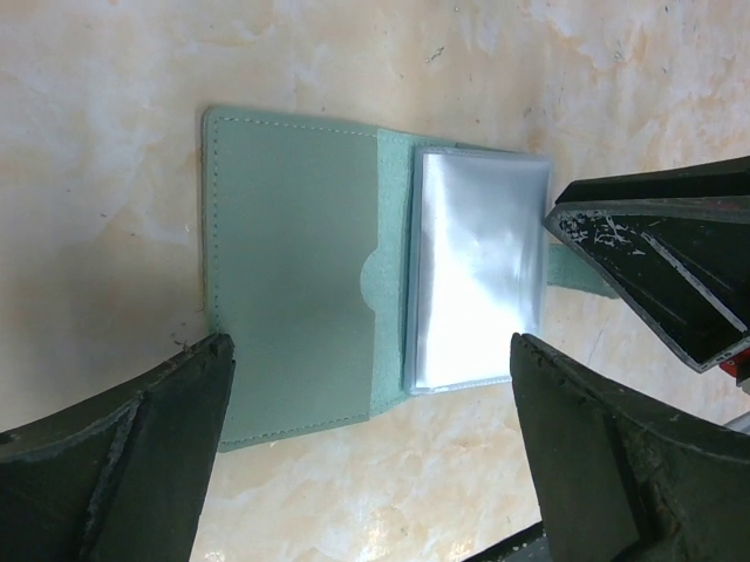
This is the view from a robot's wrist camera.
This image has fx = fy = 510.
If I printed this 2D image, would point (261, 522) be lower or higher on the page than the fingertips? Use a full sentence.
Point (261, 522) is lower in the 2D image.

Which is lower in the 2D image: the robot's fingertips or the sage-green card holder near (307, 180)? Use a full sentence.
The robot's fingertips are lower in the 2D image.

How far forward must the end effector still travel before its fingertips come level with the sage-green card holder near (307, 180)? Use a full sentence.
The gripper's remaining advance to be level with the sage-green card holder near (307, 180) is 5.0 cm.

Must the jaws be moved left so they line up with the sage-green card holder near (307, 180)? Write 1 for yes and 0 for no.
1

